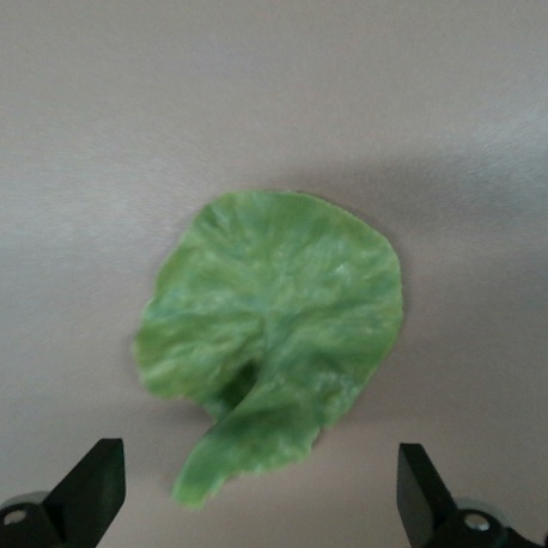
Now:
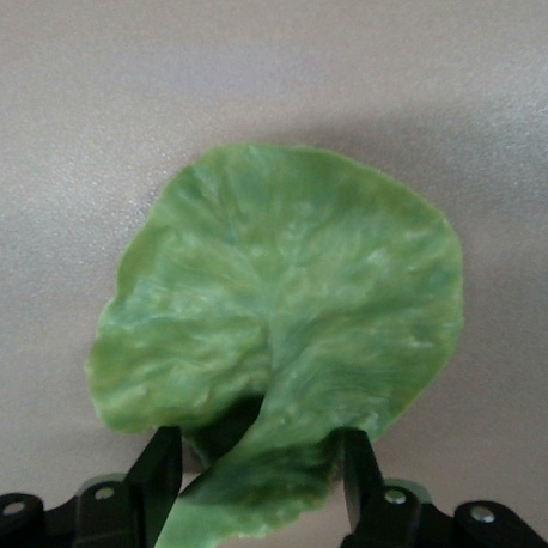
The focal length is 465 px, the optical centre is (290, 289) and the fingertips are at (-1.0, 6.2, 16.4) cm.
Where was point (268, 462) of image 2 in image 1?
[263, 417]
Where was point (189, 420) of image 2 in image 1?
[205, 389]
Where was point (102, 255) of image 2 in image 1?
[145, 266]
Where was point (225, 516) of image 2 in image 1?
[231, 457]
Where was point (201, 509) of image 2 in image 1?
[213, 452]
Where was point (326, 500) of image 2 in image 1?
[307, 452]
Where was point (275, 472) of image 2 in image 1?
[269, 425]
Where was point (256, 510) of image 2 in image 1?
[254, 453]
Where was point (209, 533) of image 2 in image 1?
[219, 471]
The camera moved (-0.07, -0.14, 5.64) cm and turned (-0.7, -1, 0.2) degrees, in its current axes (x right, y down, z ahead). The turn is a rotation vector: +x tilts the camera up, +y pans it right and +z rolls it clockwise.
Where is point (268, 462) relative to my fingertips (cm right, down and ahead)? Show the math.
Same point in image 1: (263, 417)
Lens distortion: small
Without the rotation = (263, 417) rotated by (0.7, 1, -0.2) degrees = (272, 411)
Disparity in y = 411 − 462 = -51 px
Pixels from centre = 411 − 289 = 122 px
Depth = (focal length × move down − pixels from centre × move ahead) ÷ disparity = (465 × (-0.14) − 122 × 5.64) ÷ (-51) = (-65.1 − 688.08) ÷ (-51) = -753.18 ÷ (-51) = 14.8 cm
Right of the camera = (x − centre x) × depth ÷ focal length = (268 − 290) × 14.8 ÷ 465 = -0.7 cm
Down from the camera = (y − centre y) × depth ÷ focal length = (462 − 289) × 14.8 ÷ 465 = 5.5 cm
From the fingertips = (right, down, depth) − fingertips = (-0.7, 5.5, 14.8) − (-1.0, 6.2, 16.4) = (0.3, -0.7, -1.6) cm
Would closing now pinch that exact spot? yes
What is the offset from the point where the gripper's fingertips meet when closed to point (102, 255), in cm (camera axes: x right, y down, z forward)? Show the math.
Same point in image 1: (145, 266)
Lens distortion: small
Without the rotation = (145, 266) rotated by (0.7, 1, -0.2) degrees = (154, 261)
Disparity in x = 154 − 102 = 52 px
Pixels from centre = 154 − 290 = -136 px
Depth = (focal length × move right − pixels from centre × move ahead) ÷ disparity = (465 × (-0.07) − (-136) × 5.64) ÷ 52 = (-32.55 − (-767.04)) ÷ 52 = 734.49 ÷ 52 = 14.1 cm
Right of the camera = (x − centre x) × depth ÷ focal length = (102 − 290) × 14.1 ÷ 465 = -5.7 cm
Down from the camera = (y − centre y) × depth ÷ focal length = (255 − 289) × 14.1 ÷ 465 = -1.0 cm
From the fingertips = (right, down, depth) − fingertips = (-5.7, -1.0, 14.1) − (-1.0, 6.2, 16.4) = (-4.7, -7.2, -2.3) cm
Would closing now pinch that exact spot? no
